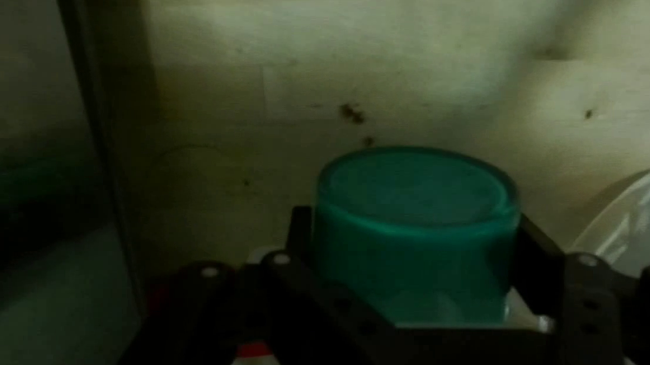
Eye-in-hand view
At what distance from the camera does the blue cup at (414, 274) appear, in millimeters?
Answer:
127
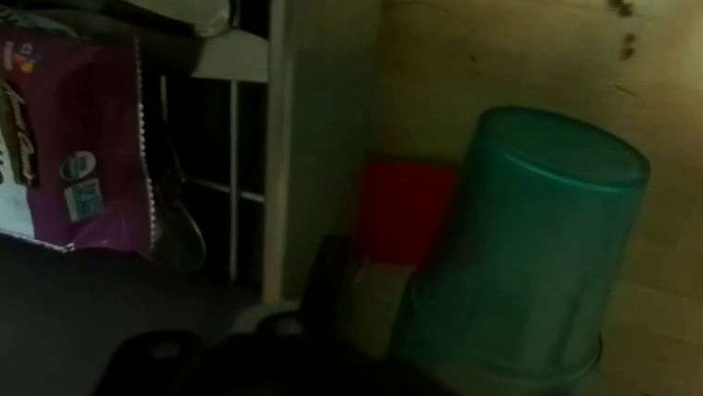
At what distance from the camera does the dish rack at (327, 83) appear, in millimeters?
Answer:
186
